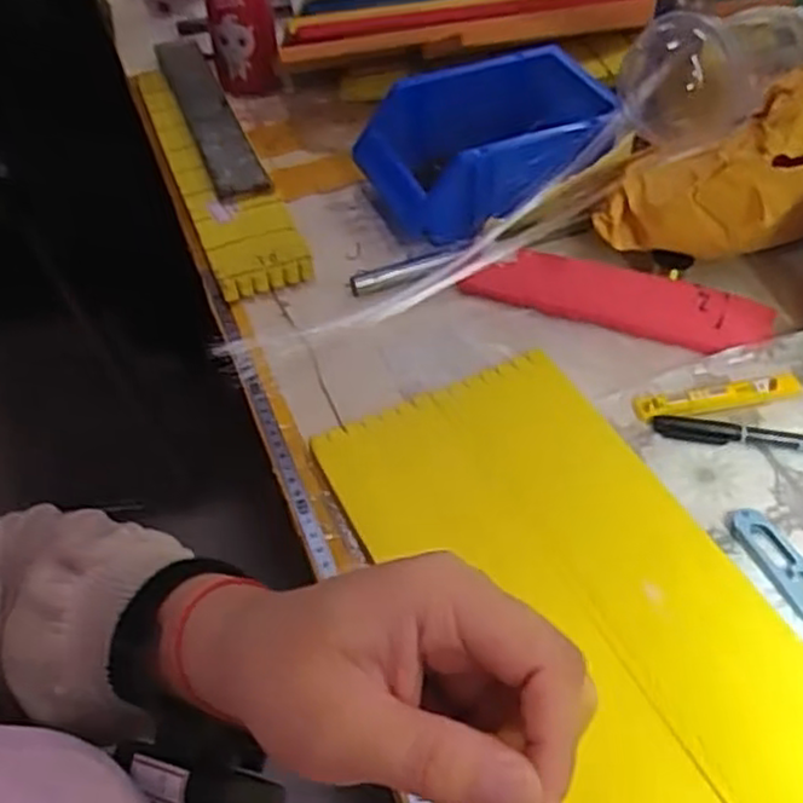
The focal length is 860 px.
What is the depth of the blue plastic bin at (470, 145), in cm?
67.9
